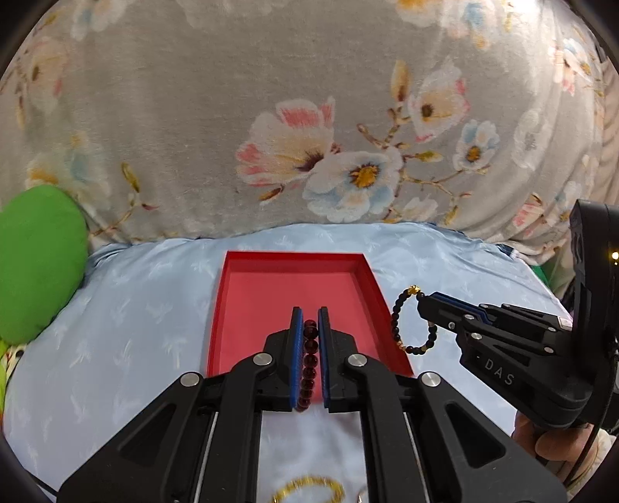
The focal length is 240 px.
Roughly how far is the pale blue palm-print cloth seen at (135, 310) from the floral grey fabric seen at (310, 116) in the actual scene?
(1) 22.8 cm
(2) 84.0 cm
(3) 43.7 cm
3
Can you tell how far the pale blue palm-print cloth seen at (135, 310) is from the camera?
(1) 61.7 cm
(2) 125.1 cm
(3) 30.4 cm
3
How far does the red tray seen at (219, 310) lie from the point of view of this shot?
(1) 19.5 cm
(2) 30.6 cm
2
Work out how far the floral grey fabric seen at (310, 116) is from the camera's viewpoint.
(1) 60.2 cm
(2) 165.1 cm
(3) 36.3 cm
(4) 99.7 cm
3
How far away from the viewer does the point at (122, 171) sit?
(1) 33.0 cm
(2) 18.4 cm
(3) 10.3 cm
1
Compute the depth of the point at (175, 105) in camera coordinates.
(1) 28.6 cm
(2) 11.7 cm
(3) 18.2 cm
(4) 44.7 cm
1
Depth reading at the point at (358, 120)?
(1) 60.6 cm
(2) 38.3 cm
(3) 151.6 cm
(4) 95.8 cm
2
